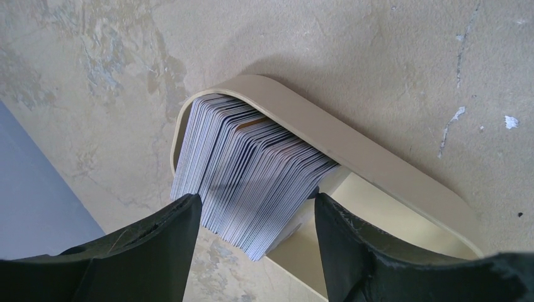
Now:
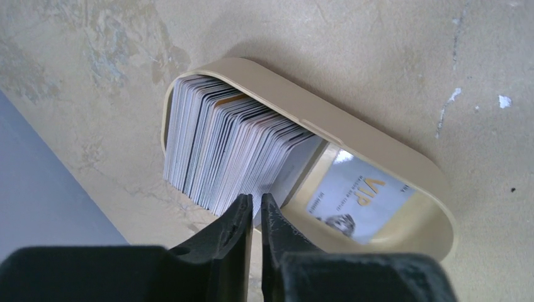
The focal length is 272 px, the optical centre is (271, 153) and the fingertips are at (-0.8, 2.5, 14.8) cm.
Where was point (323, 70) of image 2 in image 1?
[322, 85]
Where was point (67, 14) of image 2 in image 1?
[64, 22]
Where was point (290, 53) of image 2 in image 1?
[288, 66]
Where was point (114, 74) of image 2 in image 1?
[110, 83]
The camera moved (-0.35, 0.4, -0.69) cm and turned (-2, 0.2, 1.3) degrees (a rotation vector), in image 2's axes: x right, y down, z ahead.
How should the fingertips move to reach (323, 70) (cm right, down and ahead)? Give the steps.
Same point in image 1: (322, 85)
Lens distortion: small
Corrected for the turn = (322, 85) rotated by (2, -0.2, -1.3) degrees = (320, 74)
Shift in y = 74 - 70 = 4 px, too small to triangulate
Depth by eye: about 16.2 cm
Right of the camera = (x - centre x) * depth / focal length = (323 - 271) * 16.2 / 272 = 3.1 cm
Down from the camera = (y - centre y) * depth / focal length = (70 - 153) * 16.2 / 272 = -4.9 cm
Offset = (right, down, depth) - fingertips = (3.1, -4.9, 16.2) - (-0.8, 2.5, 14.8) = (3.9, -7.4, 1.4) cm
Would the fingertips close on that exact spot? no
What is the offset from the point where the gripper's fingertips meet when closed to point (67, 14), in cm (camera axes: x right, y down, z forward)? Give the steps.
Same point in image 1: (64, 22)
Lens distortion: small
Corrected for the turn = (64, 22) rotated by (2, -0.2, -1.3) degrees = (56, 15)
Shift in x = 56 - 67 = -11 px
Pixels from centre = 56 - 271 = -215 px
Depth = (focal length * move right - pixels from centre * move ahead) / shift = (272 * (-0.35) - (-215) * (-0.69)) / (-11) = (-95.2 - 148.35) / (-11) = -243.55 / (-11) = 22.1 cm
Right of the camera: about -16.8 cm
Down from the camera: about -11.5 cm
Offset = (right, down, depth) - fingertips = (-16.8, -11.5, 22.1) - (-0.8, 2.5, 14.8) = (-16.0, -14.0, 7.3) cm
Would the fingertips close on that exact spot? no
